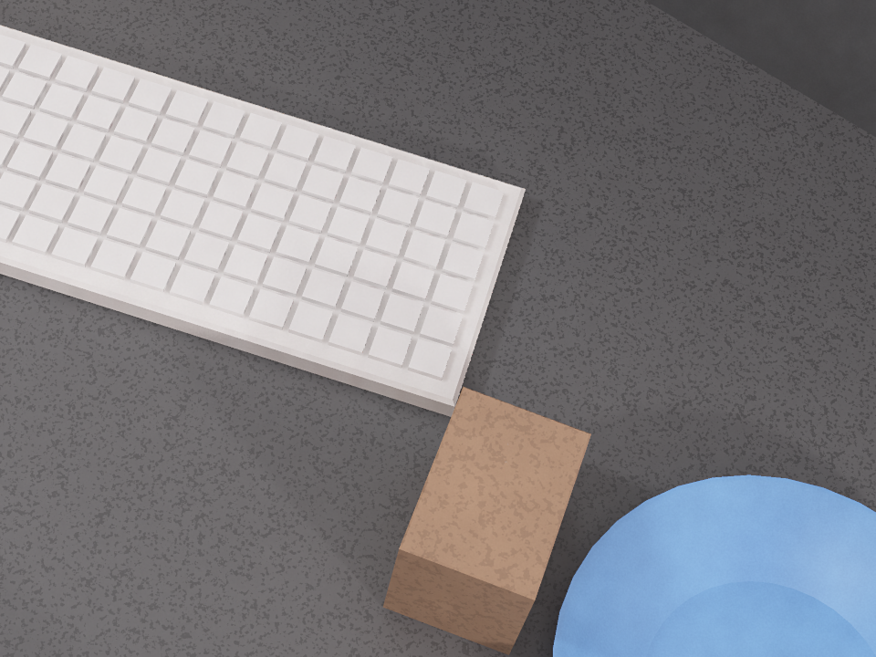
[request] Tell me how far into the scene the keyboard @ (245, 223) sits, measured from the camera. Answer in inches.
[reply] 31.0 inches
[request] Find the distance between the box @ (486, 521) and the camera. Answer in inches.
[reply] 26.5 inches
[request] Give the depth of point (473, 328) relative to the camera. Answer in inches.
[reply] 30.6 inches
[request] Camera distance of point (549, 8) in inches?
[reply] 35.7 inches
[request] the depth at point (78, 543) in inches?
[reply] 28.0 inches
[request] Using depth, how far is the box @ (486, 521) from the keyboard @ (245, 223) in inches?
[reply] 8.0 inches
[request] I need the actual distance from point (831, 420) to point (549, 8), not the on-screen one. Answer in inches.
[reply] 10.8 inches
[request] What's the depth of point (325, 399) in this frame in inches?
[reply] 30.1 inches
